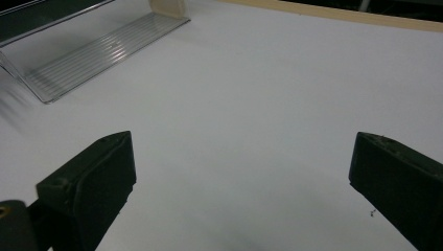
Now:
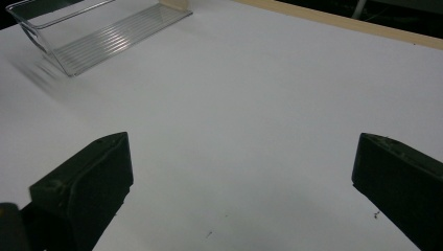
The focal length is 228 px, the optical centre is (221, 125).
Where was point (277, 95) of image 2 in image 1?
[306, 112]
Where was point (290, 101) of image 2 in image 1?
[326, 120]
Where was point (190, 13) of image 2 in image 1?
[188, 20]
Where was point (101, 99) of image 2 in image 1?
[81, 131]
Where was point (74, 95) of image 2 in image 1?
[48, 127]
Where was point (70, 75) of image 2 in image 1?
[45, 102]
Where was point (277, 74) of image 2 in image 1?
[301, 85]
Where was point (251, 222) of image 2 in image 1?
out of view
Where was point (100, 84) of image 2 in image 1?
[81, 110]
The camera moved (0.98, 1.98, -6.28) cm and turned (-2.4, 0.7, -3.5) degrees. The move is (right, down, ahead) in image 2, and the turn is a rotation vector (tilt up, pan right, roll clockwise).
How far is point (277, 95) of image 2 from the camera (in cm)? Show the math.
Match in image 1: (306, 112)
Lens distortion: small
With the camera's turn undone = (306, 112) rotated by (2.4, -0.7, 3.5) degrees = (304, 108)
Parallax in x = 304 - 277 = 27 px
Pixels from centre = 304 - 221 = 83 px
Depth = (focal length * move right - pixels from centre * move ahead) / parallax = (228 * 0.98 - 83 * (-6.28)) / 27 = (223.44 - (-521.24)) / 27 = 744.68 / 27 = 27.6 cm
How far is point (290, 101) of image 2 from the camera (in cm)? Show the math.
Match in image 1: (326, 120)
Lens distortion: small
With the camera's turn undone = (326, 120) rotated by (2.4, -0.7, 3.5) degrees = (323, 117)
Parallax in x = 323 - 290 = 33 px
Pixels from centre = 323 - 221 = 102 px
Depth = (focal length * move right - pixels from centre * move ahead) / parallax = (228 * 0.98 - 102 * (-6.28)) / 33 = (223.44 - (-640.56)) / 33 = 864 / 33 = 26.2 cm
